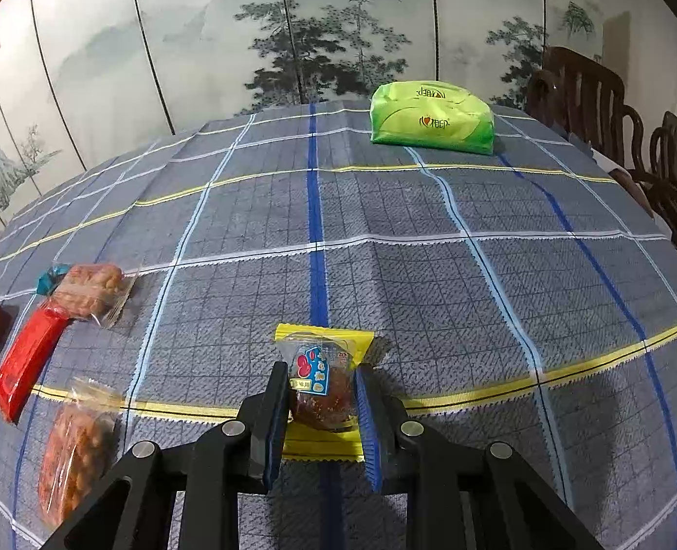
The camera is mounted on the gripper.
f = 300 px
Query: Do you think the point at (x=227, y=123) or the point at (x=354, y=411) is closer to the camera?
Result: The point at (x=354, y=411)
Query: Do you think the point at (x=428, y=319) or the yellow-edged pastry packet at pixel (x=320, y=378) is closer to the camera?
Result: The yellow-edged pastry packet at pixel (x=320, y=378)
Query: Do you think the point at (x=346, y=470) or the point at (x=226, y=360) is closer to the camera?
Result: The point at (x=346, y=470)
Query: Do you think the point at (x=308, y=522) or the point at (x=150, y=90) is closer to the camera?
Result: The point at (x=308, y=522)
Query: So how far is the point at (x=226, y=360) from the point at (x=227, y=123) (meters)? Roughly is fine.
Result: 0.47 meters
Query: Tell me the distance between the yellow-edged pastry packet at pixel (x=320, y=378) and the point at (x=150, y=90). Answer in meters. Roughly is fine.
Result: 1.19 meters
Query: Find the distance between the point at (x=428, y=319) and the point at (x=308, y=522). Answer in meters. Roughly is fine.
Result: 0.11 meters
